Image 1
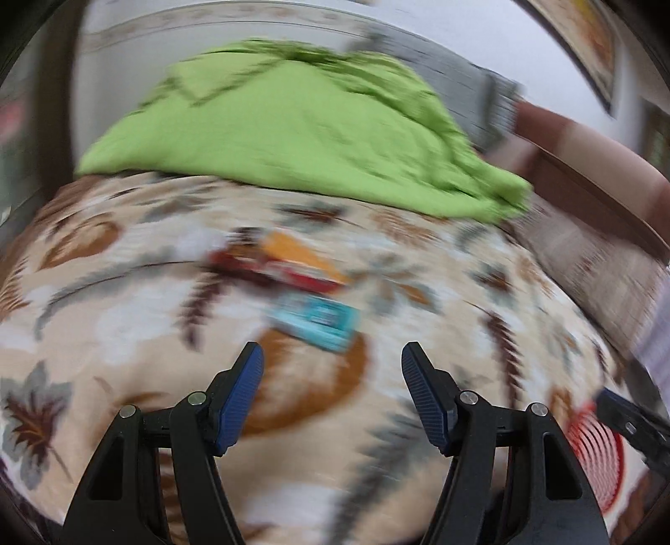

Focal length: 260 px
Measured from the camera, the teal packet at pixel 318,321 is 9.8 inches away.
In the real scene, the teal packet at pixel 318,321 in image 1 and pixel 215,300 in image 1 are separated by 4.5 inches, point to point.
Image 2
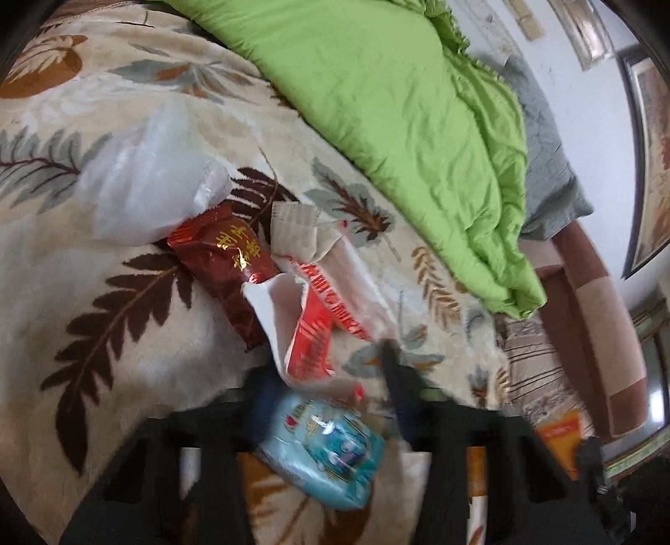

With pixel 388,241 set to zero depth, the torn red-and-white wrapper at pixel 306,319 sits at -8.5 inches.
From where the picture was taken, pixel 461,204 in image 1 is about 24.6 inches away.
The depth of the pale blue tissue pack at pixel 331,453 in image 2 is 4.4 inches.
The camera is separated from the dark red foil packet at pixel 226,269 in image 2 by 4.2 inches.
